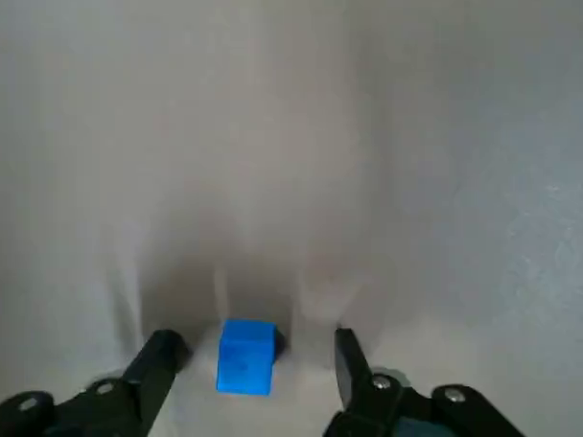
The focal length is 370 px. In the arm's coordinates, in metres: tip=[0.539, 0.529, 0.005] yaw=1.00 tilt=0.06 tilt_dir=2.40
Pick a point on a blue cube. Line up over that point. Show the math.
Blue cube: pixel (246, 357)
Spot straight below the gripper: (257, 338)
Gap right in the picture ≈ -0.002 m
Gap up in the picture ≈ 0.003 m
Picture right, in the arm's axes = (cos(yaw), sin(yaw)) = (cos(1.00), sin(1.00)) = (0.540, 0.841)
Picture up, in the arm's axes = (-sin(yaw), cos(yaw)) = (-0.841, 0.540)
Move = gap right × picture right + gap up × picture up = -0.002 × (0.540, 0.841) + 0.003 × (-0.841, 0.540) = (-0.004, 0.000) m
Target = tip + move = (0.539, 0.529) + (-0.004, 0.000) = (0.535, 0.529) m
Distance to move = √((-0.004)² + 0.000²) = 0.004 m
Already lined up (within 0.02 m)? 0.004 < 0.02, so yes
